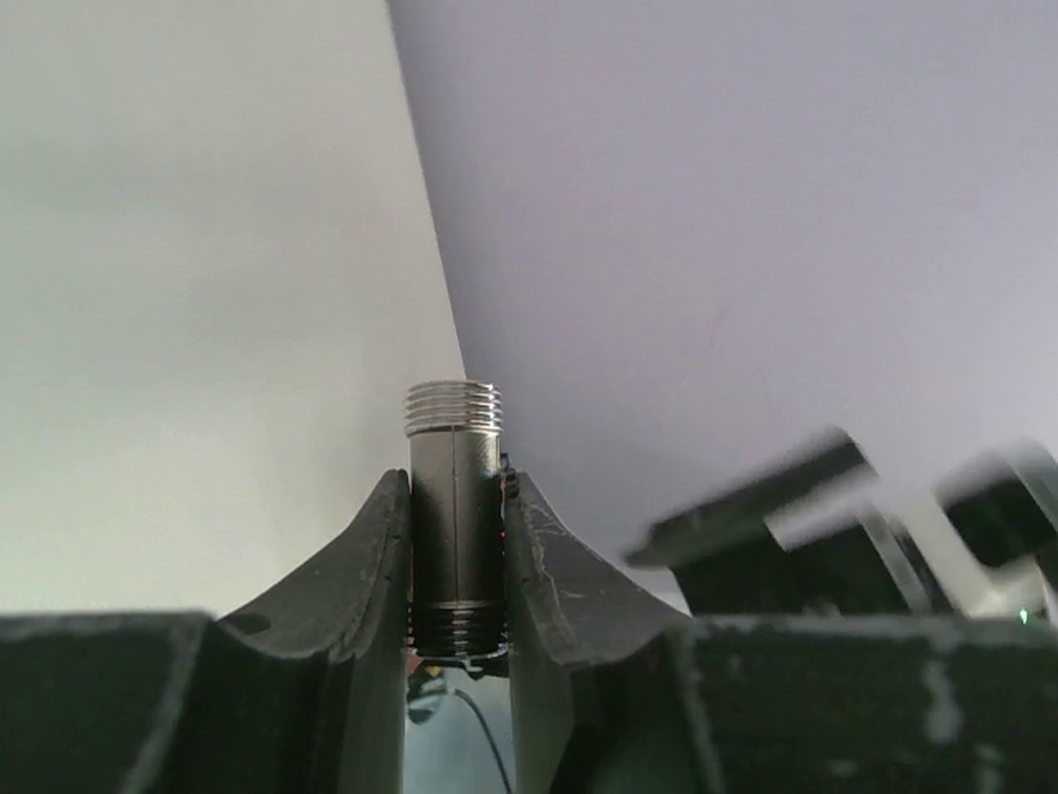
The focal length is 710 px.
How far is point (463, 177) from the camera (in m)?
0.85
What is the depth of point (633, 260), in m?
0.80
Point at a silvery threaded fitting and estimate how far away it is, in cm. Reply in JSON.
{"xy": [452, 406], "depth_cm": 13.1}
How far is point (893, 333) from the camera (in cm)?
72.5
